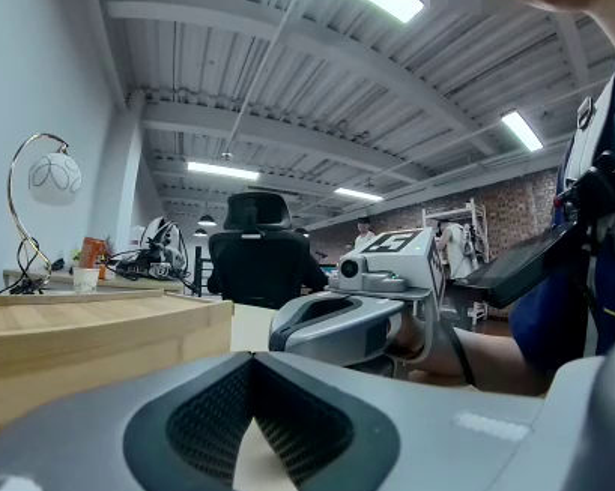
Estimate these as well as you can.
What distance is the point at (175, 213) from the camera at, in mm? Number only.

4667

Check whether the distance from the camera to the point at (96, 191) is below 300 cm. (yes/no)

Yes.

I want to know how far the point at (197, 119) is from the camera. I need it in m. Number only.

2.341

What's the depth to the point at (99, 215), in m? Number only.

1.647

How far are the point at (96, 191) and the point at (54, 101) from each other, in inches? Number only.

45.4

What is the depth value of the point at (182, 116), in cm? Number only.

226.9

